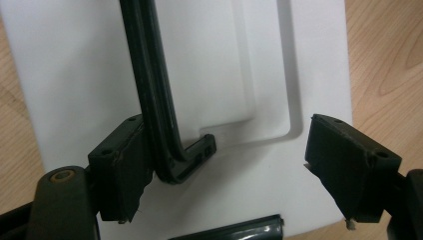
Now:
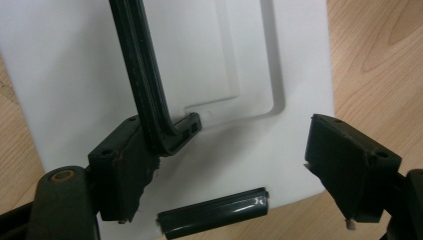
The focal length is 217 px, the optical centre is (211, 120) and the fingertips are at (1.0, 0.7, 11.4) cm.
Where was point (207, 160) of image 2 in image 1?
[219, 183]
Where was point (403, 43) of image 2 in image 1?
[420, 67]
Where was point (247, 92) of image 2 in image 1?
[264, 114]
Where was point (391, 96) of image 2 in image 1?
[408, 120]
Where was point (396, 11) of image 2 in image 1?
[412, 36]
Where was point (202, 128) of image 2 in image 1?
[216, 150]
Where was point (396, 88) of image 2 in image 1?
[413, 112]
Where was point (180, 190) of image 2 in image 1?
[189, 214]
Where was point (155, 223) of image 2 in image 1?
out of view
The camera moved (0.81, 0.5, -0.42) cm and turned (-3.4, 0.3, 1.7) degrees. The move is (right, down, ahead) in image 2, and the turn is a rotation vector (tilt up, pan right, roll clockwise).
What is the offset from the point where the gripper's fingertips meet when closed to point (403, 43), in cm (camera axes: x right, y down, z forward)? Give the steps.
Same point in image 1: (420, 67)
Lens distortion: small
Corrected for the turn = (420, 67) rotated by (3.4, -0.3, -1.7) degrees = (420, 47)
Disparity in x = 420 − 403 = 17 px
Pixels from centre = 420 − 211 = 209 px
Depth = (focal length × move right − pixels from centre × move ahead) ÷ disparity = (217 × 0.81 − 209 × (-0.42)) ÷ 17 = (175.77 − (-87.78)) ÷ 17 = 263.55 ÷ 17 = 15.5 cm
Right of the camera = (x − centre x) × depth ÷ focal length = (403 − 211) × 15.5 ÷ 217 = 13.7 cm
Down from the camera = (y − centre y) × depth ÷ focal length = (43 − 120) × 15.5 ÷ 217 = -5.5 cm
From the fingertips = (right, down, depth) − fingertips = (13.7, -5.5, 15.5) − (1.0, 0.7, 11.4) = (12.7, -6.2, 4.1) cm
Between the fingers? no
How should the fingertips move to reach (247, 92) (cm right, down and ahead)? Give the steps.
Same point in image 1: (264, 114)
Lens distortion: small
Corrected for the turn = (264, 114) rotated by (3.4, -0.3, -1.7) degrees = (263, 100)
Disparity in x = 263 − 247 = 16 px
Pixels from centre = 263 − 211 = 52 px
Depth = (focal length × move right − pixels from centre × move ahead) ÷ disparity = (217 × 0.81 − 52 × (-0.42)) ÷ 16 = (175.77 − (-21.84)) ÷ 16 = 197.61 ÷ 16 = 12.4 cm
Right of the camera = (x − centre x) × depth ÷ focal length = (247 − 211) × 12.4 ÷ 217 = 2.1 cm
Down from the camera = (y − centre y) × depth ÷ focal length = (92 − 120) × 12.4 ÷ 217 = -1.6 cm
From the fingertips = (right, down, depth) − fingertips = (2.1, -1.6, 12.4) − (1.0, 0.7, 11.4) = (1.1, -2.3, 1.0) cm
Between the fingers? no
